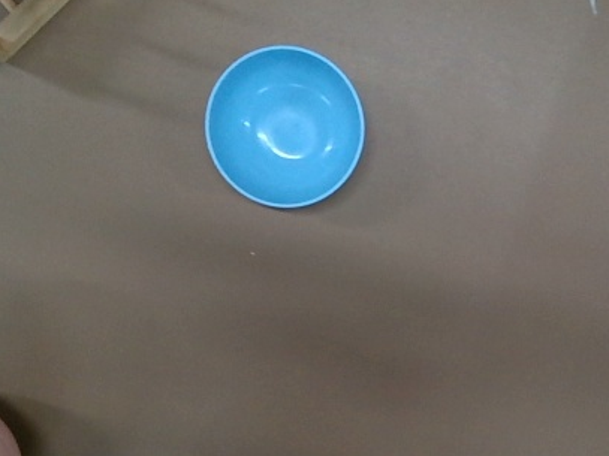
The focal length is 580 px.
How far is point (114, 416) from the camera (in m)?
0.596
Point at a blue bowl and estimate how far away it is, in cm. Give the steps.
Pixel: (285, 126)
Edges: (285, 47), (285, 208)
Span in the image = 208 − 47 = 161 px
Actual span ≈ 13.7 cm
Distance = focal length × actual span / span in the image = 580 × 13.7 / 161 = 49.4 cm
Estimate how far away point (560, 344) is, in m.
0.585
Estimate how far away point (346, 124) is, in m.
0.517
